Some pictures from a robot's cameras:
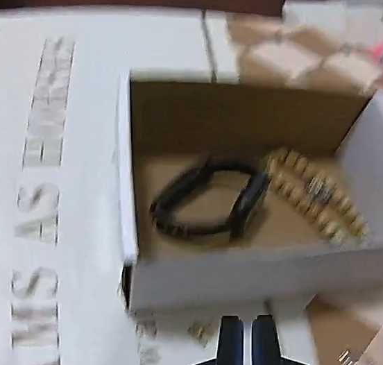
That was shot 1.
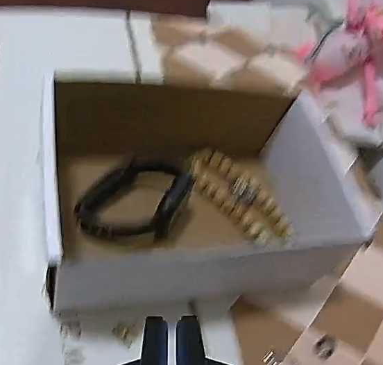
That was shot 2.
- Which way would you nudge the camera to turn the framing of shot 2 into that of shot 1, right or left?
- Left
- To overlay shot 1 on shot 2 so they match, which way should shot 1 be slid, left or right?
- Left
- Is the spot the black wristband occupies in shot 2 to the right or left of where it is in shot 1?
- Left
